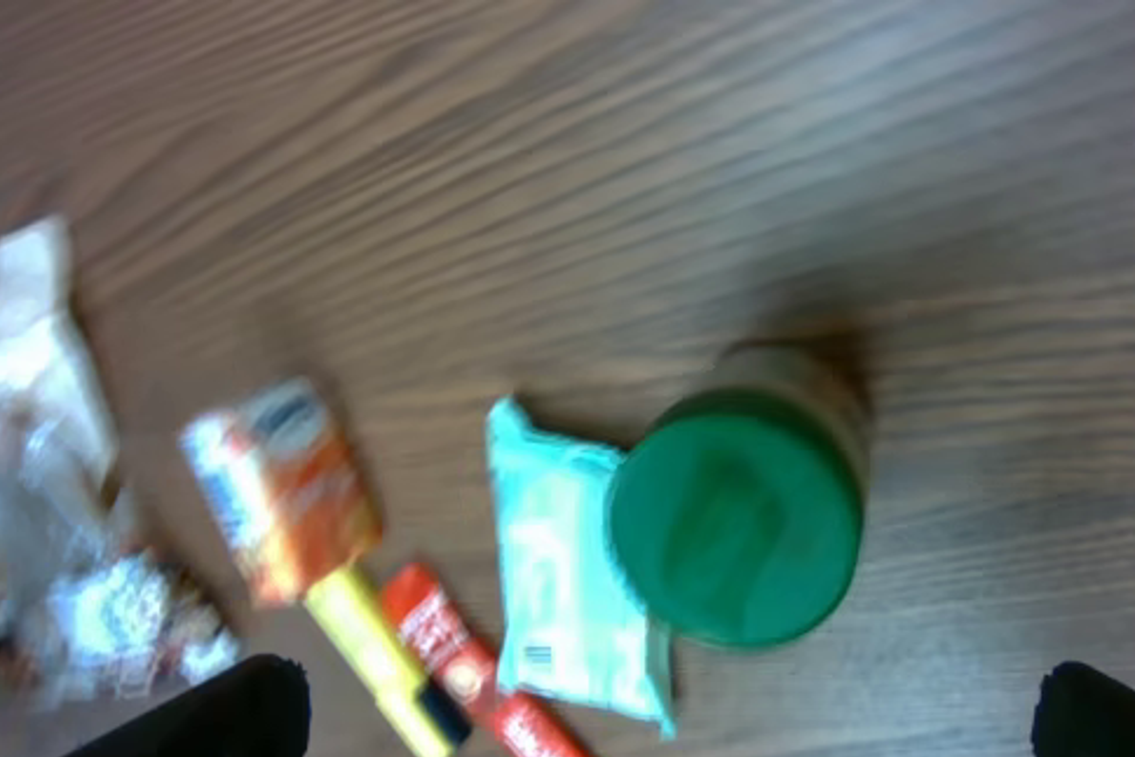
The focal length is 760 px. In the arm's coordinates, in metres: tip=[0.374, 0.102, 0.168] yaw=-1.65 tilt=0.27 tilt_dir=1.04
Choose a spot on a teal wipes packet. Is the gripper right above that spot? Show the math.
Teal wipes packet: at (585, 652)
Where the gripper would land: (771, 447)
Gap right in the image ≈ -0.074 m
Gap up in the image ≈ -0.113 m
Image right, in the arm's axes = (cos(yaw), sin(yaw)) = (cos(-1.65), sin(-1.65)) = (-0.079, -0.997)
Image up, in the arm's axes = (-sin(yaw), cos(yaw)) = (0.997, -0.079)
Move = gap right × image right + gap up × image up = -0.074 × (-0.079, -0.997) + (-0.113) × (0.997, -0.079) = (-0.107, 0.083) m
Target = tip + move = (0.374, 0.102) + (-0.107, 0.083) = (0.267, 0.185) m
Distance to move = √((-0.107)² + 0.083²) = 0.135 m
Lined up (within 0.02 m)? 0.135 ≥ 0.02, so no
